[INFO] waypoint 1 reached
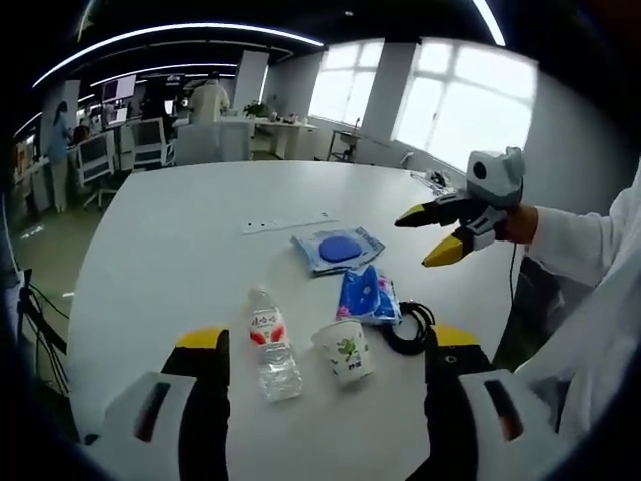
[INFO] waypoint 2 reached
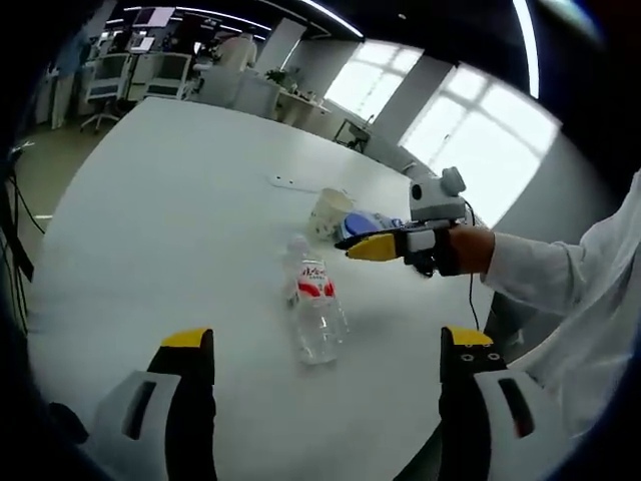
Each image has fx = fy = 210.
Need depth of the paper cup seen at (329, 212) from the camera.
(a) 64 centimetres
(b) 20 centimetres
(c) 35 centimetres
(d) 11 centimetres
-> (c) 35 centimetres
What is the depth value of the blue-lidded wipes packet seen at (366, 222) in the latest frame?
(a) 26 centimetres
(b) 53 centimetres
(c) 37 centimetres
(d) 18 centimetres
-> (b) 53 centimetres
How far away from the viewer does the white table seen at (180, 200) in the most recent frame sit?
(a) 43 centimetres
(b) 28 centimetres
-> (b) 28 centimetres
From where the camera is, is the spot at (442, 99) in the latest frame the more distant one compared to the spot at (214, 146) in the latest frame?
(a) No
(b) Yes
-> (b) Yes
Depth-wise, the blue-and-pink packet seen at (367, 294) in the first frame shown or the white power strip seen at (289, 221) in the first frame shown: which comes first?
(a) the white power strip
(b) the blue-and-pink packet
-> (b) the blue-and-pink packet
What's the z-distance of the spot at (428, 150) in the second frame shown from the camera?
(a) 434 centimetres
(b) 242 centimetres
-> (b) 242 centimetres
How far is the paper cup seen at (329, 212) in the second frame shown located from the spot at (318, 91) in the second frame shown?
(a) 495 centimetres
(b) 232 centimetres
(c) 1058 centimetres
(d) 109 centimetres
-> (a) 495 centimetres
